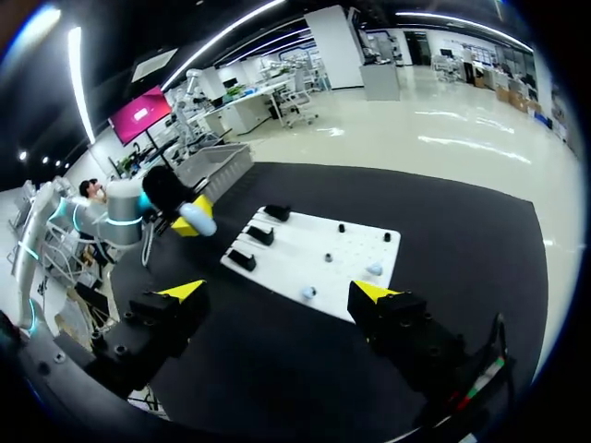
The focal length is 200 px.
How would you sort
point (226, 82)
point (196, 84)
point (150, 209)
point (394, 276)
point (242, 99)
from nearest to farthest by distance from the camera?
point (394, 276)
point (150, 209)
point (196, 84)
point (242, 99)
point (226, 82)

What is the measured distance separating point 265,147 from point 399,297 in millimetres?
2939

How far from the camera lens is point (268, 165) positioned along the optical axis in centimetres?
59.9

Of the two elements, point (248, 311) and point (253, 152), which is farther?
point (253, 152)

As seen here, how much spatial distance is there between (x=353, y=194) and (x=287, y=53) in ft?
20.863

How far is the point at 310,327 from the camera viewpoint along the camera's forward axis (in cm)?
23.1

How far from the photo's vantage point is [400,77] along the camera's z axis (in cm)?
379.5

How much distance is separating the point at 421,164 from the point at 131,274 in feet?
6.891

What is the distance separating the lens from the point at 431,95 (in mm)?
2583

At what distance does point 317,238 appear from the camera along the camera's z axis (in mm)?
333

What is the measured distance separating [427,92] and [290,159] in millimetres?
3664

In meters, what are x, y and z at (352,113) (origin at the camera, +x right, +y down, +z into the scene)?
(1.105, -1.667, 2.750)

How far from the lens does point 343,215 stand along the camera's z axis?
35.2cm

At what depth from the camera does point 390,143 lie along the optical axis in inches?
71.75

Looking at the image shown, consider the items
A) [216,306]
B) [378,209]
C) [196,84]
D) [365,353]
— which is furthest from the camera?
[196,84]

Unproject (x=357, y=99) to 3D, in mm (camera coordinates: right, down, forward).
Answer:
(1510, -2411, 3311)

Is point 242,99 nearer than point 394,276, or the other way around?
point 394,276

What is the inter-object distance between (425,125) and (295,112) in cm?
232.9

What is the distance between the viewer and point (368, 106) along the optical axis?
2.831 m

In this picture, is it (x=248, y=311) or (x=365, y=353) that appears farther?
(x=248, y=311)

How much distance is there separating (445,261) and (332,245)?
0.191 meters

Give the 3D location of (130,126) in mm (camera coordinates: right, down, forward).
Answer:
(-1393, -806, 1216)

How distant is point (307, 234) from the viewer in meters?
0.345
